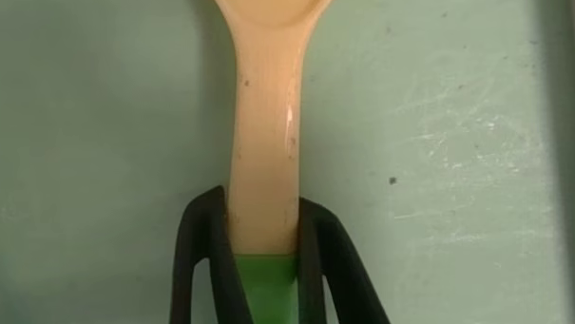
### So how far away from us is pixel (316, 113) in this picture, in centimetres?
12.3 centimetres

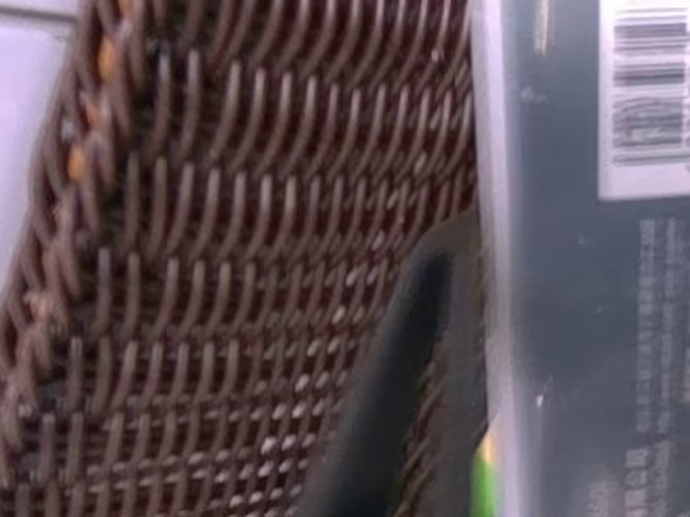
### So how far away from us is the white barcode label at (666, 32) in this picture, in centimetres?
11.7 centimetres

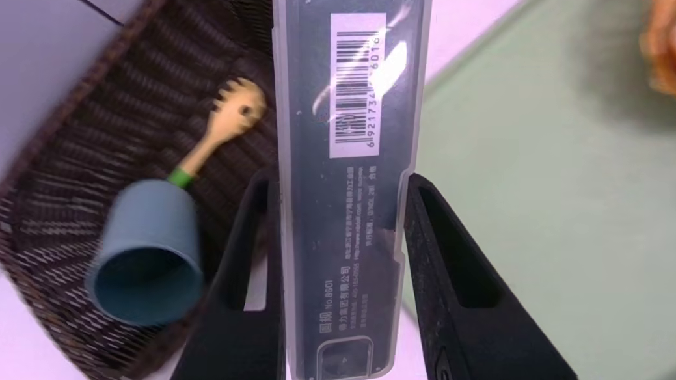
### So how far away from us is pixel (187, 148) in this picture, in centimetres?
38.9 centimetres

